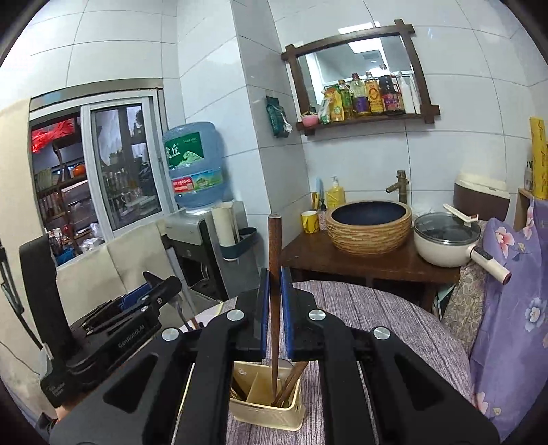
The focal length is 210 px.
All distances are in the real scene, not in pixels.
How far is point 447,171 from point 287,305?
1101 millimetres

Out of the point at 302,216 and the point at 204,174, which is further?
the point at 302,216

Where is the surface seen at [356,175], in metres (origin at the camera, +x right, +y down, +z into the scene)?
(0.434, -0.240, 1.046)

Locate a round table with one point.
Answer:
(394, 325)

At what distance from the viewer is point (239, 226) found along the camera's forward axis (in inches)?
39.35

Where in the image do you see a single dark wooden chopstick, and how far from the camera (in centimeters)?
[274,274], 12.5 centimeters

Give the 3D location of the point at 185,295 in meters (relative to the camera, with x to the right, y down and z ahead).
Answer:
(-0.517, 0.432, 1.095)

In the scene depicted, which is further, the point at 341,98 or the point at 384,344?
the point at 341,98

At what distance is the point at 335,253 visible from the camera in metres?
0.85

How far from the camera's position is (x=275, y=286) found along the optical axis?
0.12 meters

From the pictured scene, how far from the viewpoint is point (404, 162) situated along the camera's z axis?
872 millimetres

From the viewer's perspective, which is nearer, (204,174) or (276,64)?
(204,174)

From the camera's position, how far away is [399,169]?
90.2 cm

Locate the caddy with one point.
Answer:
[267,414]

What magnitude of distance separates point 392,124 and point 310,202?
64.9 cm

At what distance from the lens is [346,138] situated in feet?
3.30

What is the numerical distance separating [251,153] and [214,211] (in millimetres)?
300

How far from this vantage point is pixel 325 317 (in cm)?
8.1

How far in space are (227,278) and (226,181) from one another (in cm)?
46.9

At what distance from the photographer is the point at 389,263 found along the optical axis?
68.2 cm
